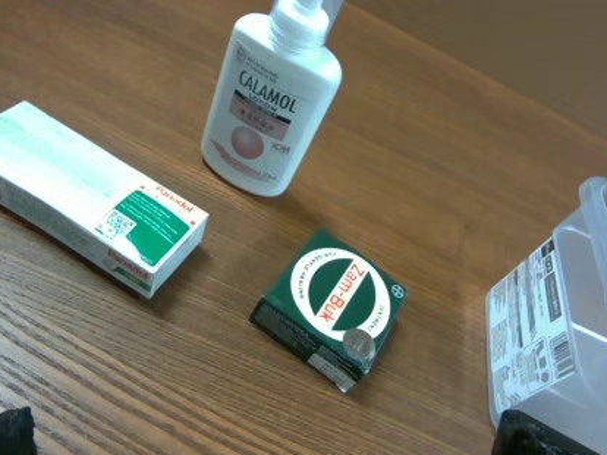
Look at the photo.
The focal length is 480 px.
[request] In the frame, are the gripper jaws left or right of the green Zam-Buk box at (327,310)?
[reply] left
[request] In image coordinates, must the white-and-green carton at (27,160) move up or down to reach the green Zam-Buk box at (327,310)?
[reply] down
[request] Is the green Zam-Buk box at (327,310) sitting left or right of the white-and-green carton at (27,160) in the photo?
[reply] right
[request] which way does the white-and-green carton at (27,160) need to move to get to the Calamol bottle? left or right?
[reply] right
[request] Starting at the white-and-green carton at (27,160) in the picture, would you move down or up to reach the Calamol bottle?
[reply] up
